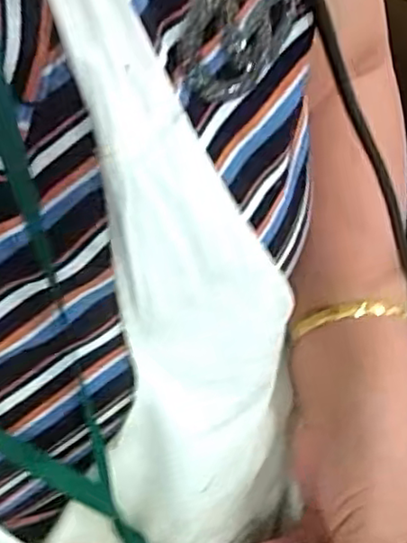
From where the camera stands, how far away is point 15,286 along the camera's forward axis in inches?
7.52

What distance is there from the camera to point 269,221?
237 millimetres

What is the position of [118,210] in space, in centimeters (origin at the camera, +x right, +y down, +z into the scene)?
(-2.4, -1.6, 18.7)

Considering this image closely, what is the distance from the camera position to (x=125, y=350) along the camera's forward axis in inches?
8.52

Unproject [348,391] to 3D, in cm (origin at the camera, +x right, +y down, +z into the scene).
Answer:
(6.8, 5.8, 29.7)

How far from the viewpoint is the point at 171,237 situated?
0.666 feet

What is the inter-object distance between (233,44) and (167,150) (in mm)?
41

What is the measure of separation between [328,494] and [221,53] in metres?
0.191

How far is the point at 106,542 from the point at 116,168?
15.8 centimetres

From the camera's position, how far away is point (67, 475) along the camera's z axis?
8.35 inches

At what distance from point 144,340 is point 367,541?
5.47 inches

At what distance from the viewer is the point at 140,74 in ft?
0.579

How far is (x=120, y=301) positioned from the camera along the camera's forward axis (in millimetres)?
208

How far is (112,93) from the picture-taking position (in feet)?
0.565

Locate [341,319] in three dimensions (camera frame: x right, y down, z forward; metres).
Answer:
(0.068, 0.025, 0.318)

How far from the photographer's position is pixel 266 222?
0.775 feet
